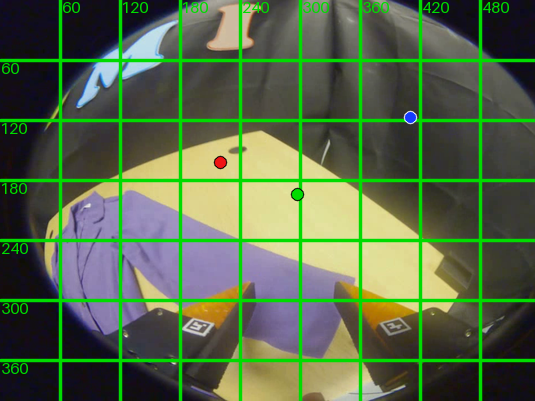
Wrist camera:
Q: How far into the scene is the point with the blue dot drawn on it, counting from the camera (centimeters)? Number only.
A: 31.6
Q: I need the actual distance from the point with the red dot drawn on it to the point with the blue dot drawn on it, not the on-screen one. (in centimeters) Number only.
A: 52.4
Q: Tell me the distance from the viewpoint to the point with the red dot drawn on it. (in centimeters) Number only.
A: 42.4
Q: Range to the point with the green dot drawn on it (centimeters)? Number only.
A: 30.8
